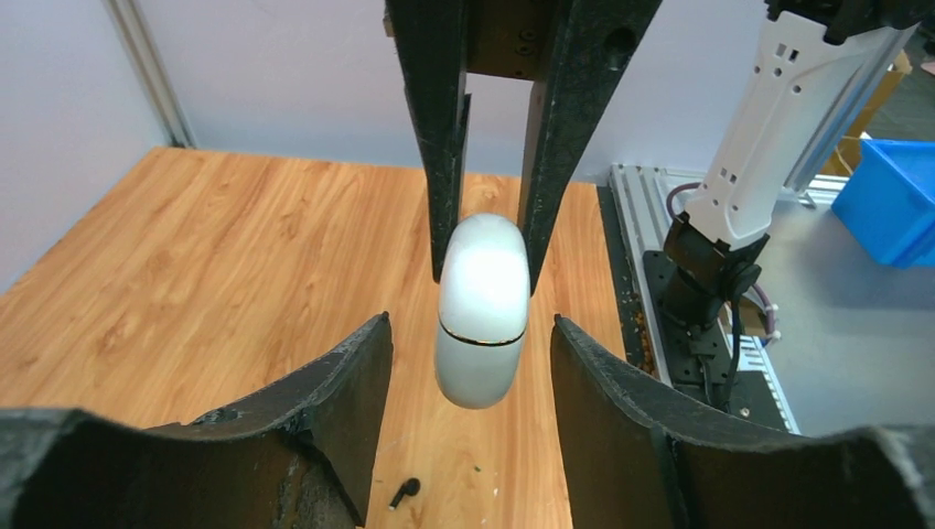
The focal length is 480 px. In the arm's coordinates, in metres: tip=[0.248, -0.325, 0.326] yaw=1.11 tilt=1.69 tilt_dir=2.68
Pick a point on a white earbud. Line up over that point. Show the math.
White earbud: pixel (485, 272)
Spot straight below the gripper: (471, 324)
Offset right in the image ≈ 0.003 m
Offset up in the image ≈ -0.013 m, after correcting for the viewing angle (in raw pixels, the point is above the landing spot)
Image right, in the arm's axes = (cos(yaw), sin(yaw)) = (cos(1.11), sin(1.11)) = (0.445, 0.896)
Image up, in the arm's axes = (-sin(yaw), cos(yaw)) = (-0.896, 0.445)
Move = offset right · image right + offset up · image up = 0.003 · (0.445, 0.896) + (-0.013) · (-0.896, 0.445) = (0.013, -0.003) m
New position = tip + move = (0.248, -0.325) + (0.013, -0.003) = (0.261, -0.328) m
Distance to move = √(0.013² + (-0.003)²) = 0.013 m
Lined up before the move (within 0.02 m)? 0.013 < 0.02, so yes
